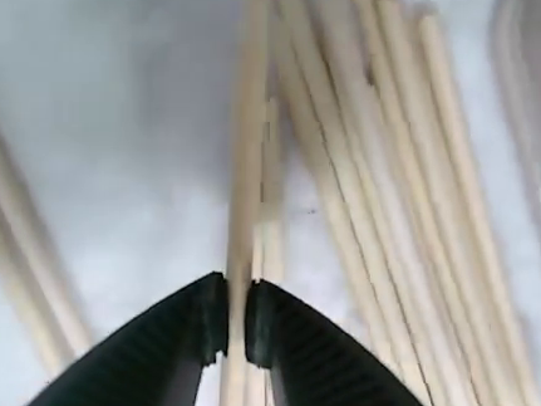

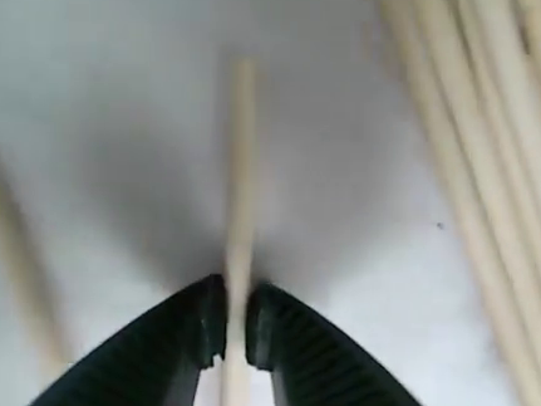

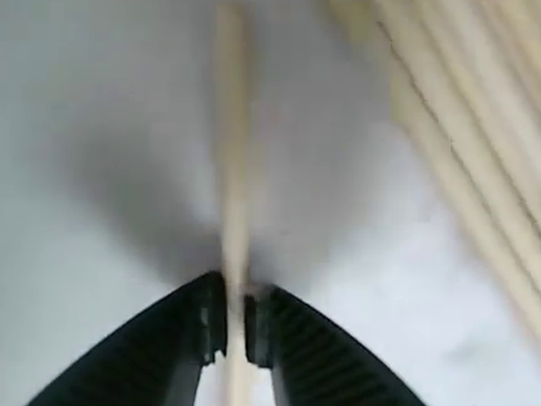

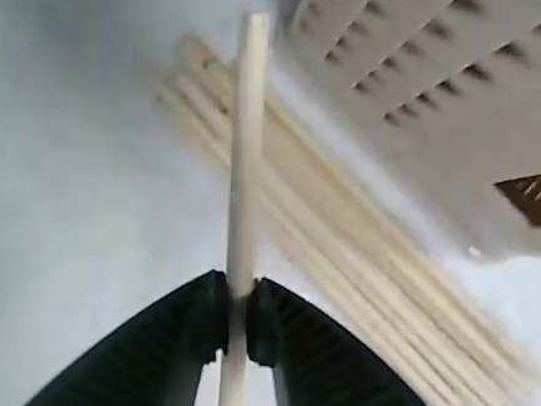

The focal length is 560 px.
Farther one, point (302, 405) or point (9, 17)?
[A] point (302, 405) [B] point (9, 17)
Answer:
[B] point (9, 17)
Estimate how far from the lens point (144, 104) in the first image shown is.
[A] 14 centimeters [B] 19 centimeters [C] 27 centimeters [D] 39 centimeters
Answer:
[A] 14 centimeters
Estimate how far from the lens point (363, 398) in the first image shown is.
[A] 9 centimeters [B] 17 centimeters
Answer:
[A] 9 centimeters
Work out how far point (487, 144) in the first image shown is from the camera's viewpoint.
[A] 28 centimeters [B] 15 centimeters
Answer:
[B] 15 centimeters
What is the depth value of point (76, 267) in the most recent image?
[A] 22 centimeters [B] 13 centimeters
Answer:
[A] 22 centimeters
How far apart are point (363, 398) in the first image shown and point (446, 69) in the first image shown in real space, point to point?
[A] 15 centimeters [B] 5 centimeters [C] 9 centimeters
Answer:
[C] 9 centimeters
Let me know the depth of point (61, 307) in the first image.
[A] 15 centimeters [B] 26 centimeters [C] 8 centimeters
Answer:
[A] 15 centimeters
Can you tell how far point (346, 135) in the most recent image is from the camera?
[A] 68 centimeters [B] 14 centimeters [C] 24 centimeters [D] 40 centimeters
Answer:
[C] 24 centimeters
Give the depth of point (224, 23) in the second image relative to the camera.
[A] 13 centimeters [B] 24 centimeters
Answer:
[A] 13 centimeters
